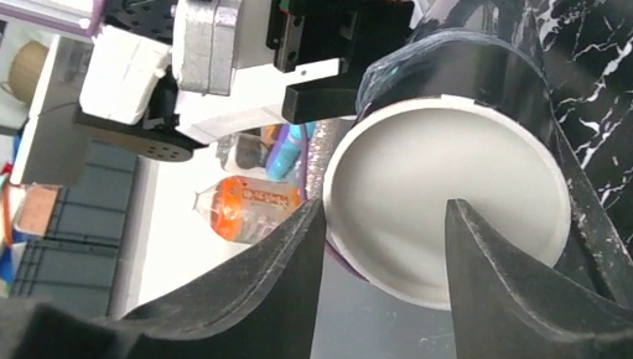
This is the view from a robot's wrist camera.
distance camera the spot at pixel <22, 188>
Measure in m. about 2.519 metres
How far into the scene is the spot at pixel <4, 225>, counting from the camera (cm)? about 240.2 centimetres
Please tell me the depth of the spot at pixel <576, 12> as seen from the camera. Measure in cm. about 41.5 centimetres
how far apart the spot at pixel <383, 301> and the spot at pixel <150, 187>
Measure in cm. about 223.8 centimetres
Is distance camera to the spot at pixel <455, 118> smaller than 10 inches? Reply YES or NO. YES
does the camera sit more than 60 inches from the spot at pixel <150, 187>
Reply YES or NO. YES
